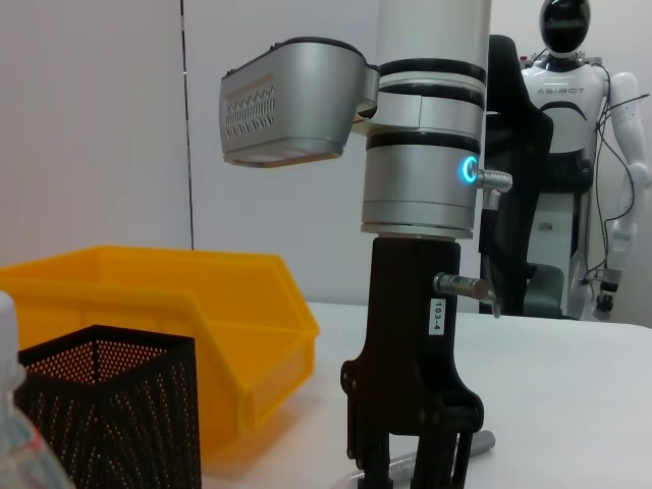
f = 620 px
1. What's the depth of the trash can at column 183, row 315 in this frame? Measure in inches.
15.3 inches
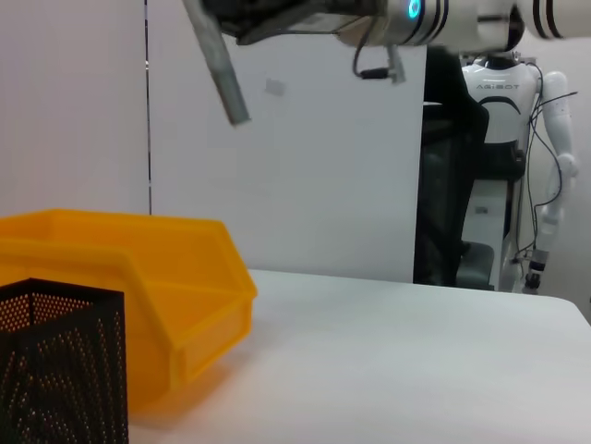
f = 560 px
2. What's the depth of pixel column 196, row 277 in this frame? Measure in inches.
19.5 inches
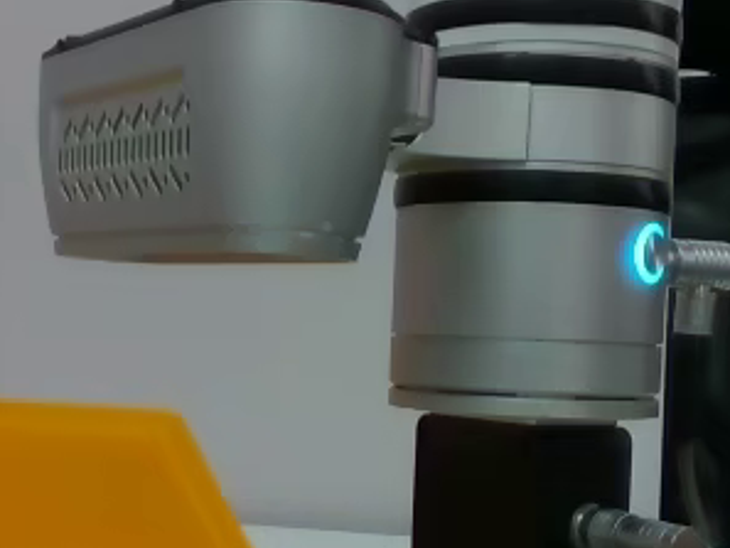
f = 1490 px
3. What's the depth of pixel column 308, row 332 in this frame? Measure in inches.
32.6 inches
